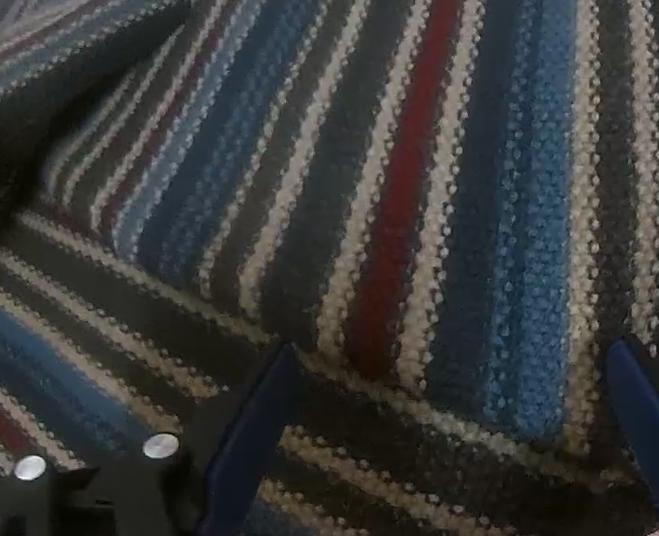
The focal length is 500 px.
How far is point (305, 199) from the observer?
0.163 metres

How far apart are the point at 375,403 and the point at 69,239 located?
15.4 centimetres

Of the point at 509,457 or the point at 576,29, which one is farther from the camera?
the point at 576,29

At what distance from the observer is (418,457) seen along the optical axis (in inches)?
4.96

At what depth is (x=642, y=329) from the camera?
9.9cm

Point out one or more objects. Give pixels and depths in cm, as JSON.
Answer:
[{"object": "knitted sweater", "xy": [454, 163], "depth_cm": 14.5}]

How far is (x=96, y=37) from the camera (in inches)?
8.46

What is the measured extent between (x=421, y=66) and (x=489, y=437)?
4.84 inches

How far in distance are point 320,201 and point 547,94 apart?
0.259ft

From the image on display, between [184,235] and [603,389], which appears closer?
[603,389]

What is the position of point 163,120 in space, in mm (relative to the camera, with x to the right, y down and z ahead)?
(-75, -61, 206)

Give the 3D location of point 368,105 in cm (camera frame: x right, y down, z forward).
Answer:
(1.2, -5.6, 16.7)

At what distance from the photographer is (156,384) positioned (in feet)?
0.541

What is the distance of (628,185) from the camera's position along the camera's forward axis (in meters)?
0.112

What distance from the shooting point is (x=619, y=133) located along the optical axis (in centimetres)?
11.9

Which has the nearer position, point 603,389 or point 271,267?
point 603,389

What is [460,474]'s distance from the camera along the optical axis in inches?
4.69

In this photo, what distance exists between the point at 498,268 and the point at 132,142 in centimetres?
16.5
